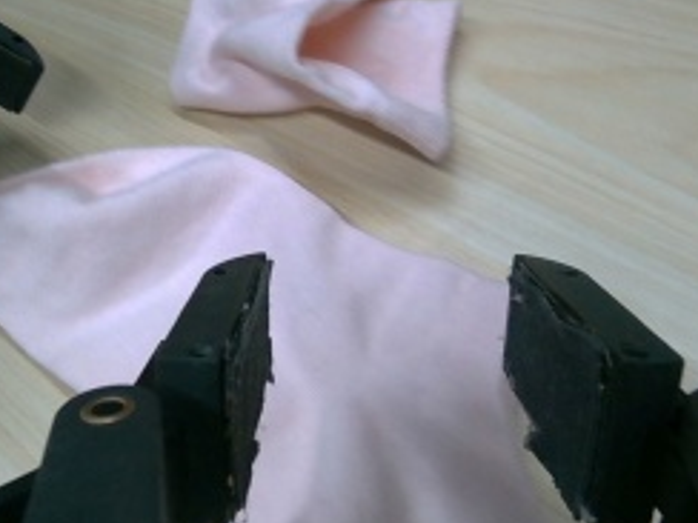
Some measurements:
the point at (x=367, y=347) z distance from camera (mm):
157
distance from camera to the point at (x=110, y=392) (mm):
71
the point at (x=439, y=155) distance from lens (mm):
166
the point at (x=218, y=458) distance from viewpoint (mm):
73
